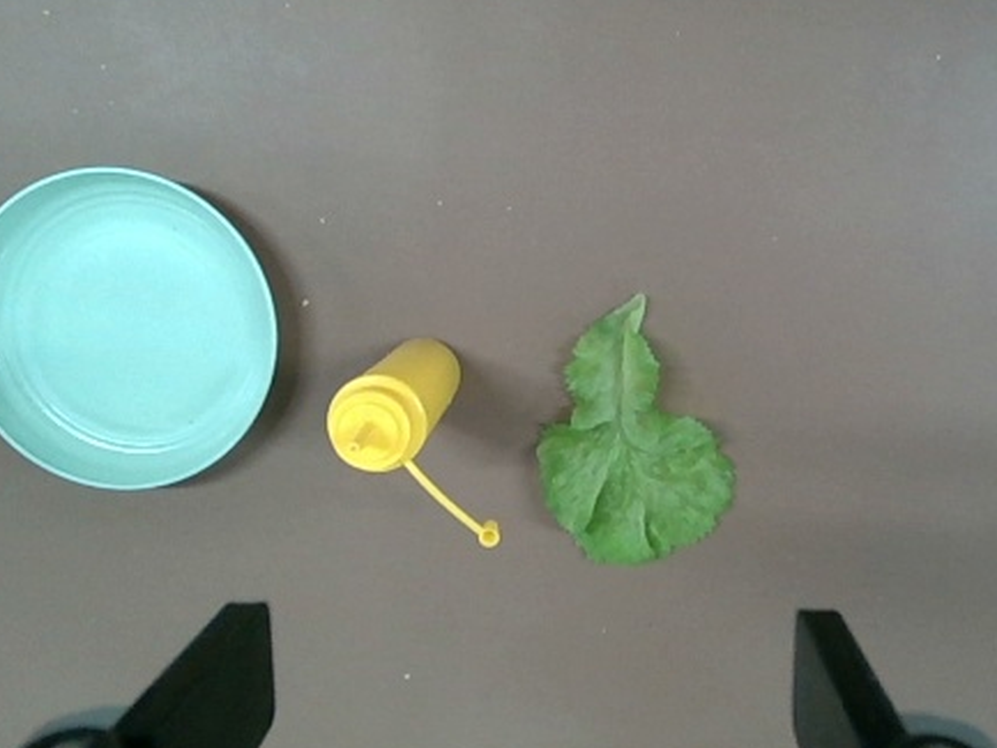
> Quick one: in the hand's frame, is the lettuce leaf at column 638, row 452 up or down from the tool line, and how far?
0.077 m down
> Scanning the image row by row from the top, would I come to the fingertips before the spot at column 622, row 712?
yes
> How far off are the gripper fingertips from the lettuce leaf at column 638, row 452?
0.396 m
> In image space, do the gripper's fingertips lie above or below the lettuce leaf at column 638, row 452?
below
